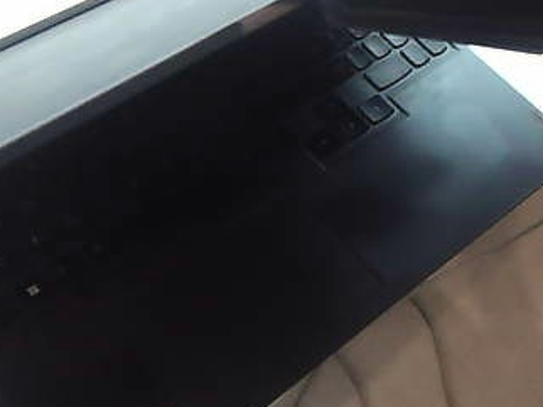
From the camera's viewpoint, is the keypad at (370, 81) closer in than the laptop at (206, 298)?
no
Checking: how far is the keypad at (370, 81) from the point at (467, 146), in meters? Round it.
around 0.07 m
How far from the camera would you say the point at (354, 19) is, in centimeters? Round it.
around 25 cm
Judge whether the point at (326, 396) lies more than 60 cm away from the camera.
yes
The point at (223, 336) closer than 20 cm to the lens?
no
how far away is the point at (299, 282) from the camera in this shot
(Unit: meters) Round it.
around 0.38 m
